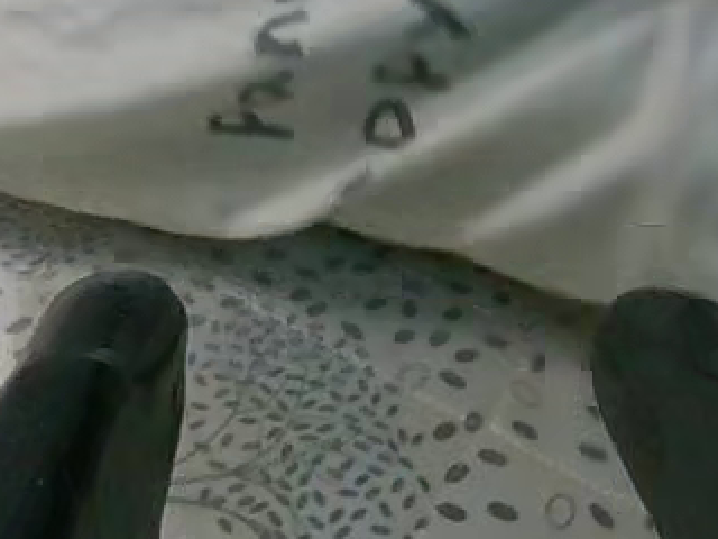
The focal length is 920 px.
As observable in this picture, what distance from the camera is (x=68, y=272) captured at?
30.6 cm

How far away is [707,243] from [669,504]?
0.489ft

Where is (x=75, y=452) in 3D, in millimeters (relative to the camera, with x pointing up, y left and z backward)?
(-14, 21, -68)

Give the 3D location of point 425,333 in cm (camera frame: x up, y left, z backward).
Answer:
(-2.1, -2.2, -30.7)

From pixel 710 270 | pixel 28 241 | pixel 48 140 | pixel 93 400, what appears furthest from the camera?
pixel 28 241

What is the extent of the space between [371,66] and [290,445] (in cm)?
11.1

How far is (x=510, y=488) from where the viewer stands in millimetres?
268

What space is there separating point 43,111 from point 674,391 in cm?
23.2

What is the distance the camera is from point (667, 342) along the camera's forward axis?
0.294 ft

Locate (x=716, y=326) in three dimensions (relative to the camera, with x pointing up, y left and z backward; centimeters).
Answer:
(-0.5, -3.3, -8.6)

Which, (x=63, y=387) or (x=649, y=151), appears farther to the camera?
(x=649, y=151)

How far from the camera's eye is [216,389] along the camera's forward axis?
0.916ft

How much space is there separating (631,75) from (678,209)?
0.119ft

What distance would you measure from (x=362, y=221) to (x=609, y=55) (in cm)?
7.9

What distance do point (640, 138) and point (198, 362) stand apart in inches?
5.77

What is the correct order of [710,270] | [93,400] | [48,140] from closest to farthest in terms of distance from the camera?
[93,400] → [710,270] → [48,140]

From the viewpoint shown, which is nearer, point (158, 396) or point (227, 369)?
point (158, 396)

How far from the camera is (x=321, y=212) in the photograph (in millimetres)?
257

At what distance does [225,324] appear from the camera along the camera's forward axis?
0.298 metres

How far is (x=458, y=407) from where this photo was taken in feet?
0.940

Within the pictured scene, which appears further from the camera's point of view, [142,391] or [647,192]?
[647,192]

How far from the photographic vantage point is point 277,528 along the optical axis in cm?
25.0

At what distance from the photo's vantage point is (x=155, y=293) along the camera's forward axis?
0.318 feet
